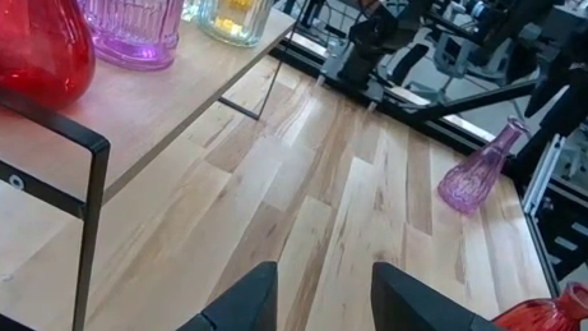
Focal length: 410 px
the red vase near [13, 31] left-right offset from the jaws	left: 14.2 cm
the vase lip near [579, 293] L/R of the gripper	right
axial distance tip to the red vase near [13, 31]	11.3 cm
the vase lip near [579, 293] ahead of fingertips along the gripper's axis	23.4 cm
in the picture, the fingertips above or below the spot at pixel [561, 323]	above
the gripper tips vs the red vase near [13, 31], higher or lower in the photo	lower
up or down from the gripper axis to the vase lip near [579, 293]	down
